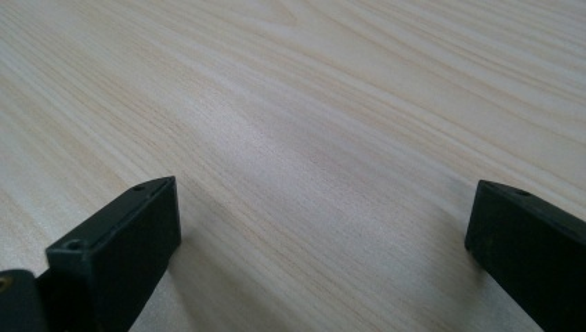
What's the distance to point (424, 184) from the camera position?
Approximately 4.2 inches
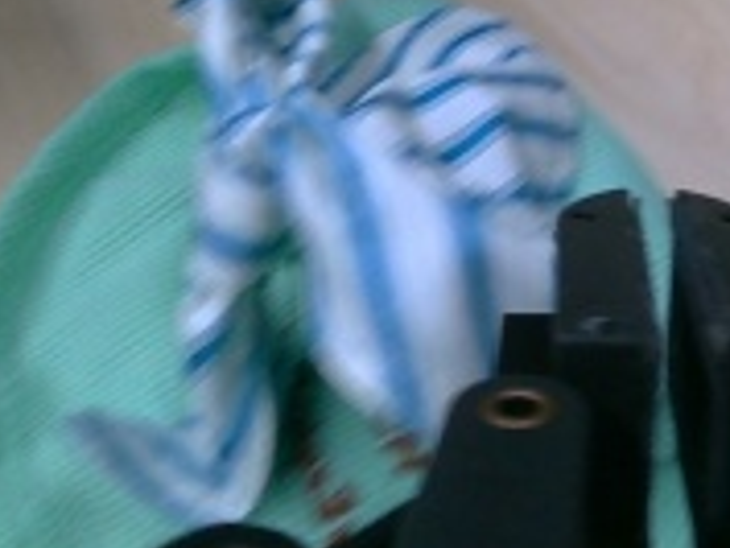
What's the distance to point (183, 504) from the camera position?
Approximately 7.2 inches
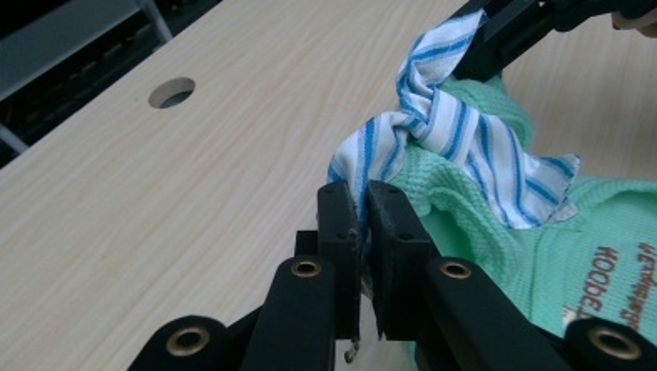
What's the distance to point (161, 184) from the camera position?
Approximately 11.4 inches
